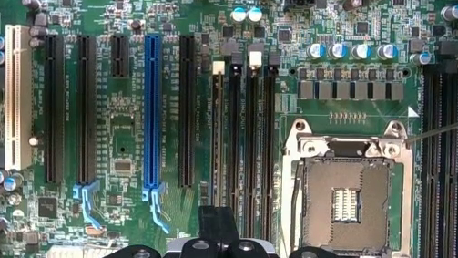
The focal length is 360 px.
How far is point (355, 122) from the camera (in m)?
0.21
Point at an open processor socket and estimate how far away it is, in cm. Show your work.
Pixel: (347, 196)
Edges: (280, 196), (411, 200)
Apparent size = sqrt((411 - 280)**2 + (200 - 196)**2) = 131 px
Actual size ~ 7.7 cm
Distance = focal length * actual size / apparent size = 360 * 7.7 / 131 = 21.2 cm
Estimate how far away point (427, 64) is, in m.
0.21
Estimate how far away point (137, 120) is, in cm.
22.1
